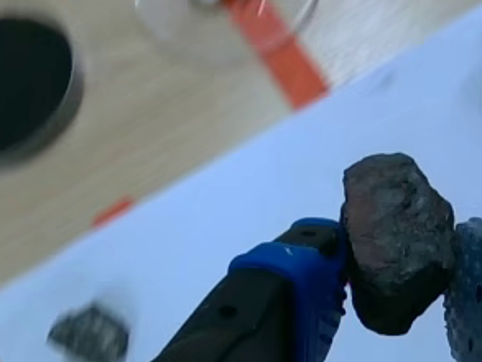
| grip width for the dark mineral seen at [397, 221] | 2.2 cm |
